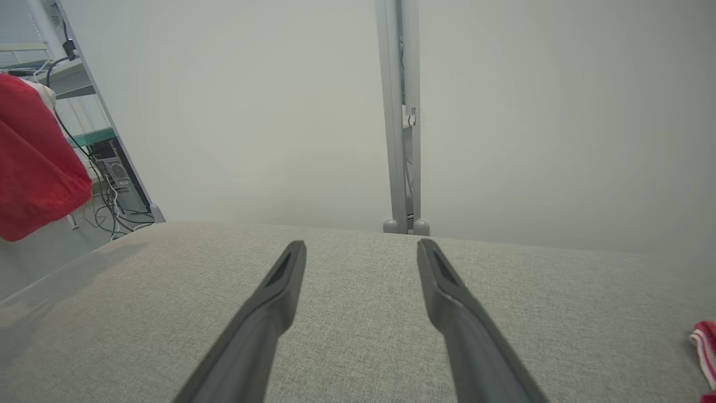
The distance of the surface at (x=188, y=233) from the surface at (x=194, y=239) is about 4.1 cm.
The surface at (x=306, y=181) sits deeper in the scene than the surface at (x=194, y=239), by 27.3 cm.
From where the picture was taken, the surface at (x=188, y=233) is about 50.5 cm away.
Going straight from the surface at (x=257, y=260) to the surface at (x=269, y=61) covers 49.8 cm.
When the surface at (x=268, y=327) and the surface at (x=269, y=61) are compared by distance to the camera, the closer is the surface at (x=268, y=327).
